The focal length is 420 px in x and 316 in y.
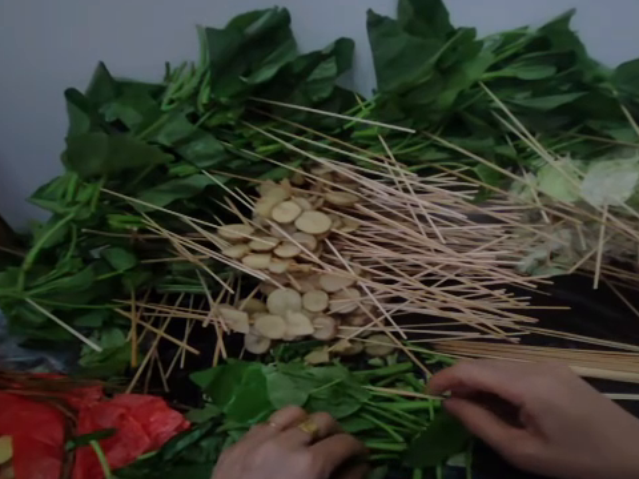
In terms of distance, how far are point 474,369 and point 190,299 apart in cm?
37.2

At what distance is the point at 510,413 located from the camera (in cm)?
21.2

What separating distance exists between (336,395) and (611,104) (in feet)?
1.50

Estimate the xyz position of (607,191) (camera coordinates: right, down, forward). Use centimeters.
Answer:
(30.5, -6.5, 44.0)

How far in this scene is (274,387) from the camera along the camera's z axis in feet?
1.04

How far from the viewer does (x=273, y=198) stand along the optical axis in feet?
1.43

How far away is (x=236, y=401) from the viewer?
314 mm

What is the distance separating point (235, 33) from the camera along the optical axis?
47.2 cm

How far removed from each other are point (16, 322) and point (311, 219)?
0.32 metres

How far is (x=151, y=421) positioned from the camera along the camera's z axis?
12.21 inches

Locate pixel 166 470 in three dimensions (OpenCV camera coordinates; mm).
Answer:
(-115, 226, 279)

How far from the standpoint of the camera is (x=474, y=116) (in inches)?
18.84

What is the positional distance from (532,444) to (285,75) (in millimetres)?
474

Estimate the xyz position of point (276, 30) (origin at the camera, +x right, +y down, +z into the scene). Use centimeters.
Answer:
(-3.9, -26.1, 46.9)

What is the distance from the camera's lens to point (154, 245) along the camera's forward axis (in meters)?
0.49

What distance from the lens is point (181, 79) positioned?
19.60 inches
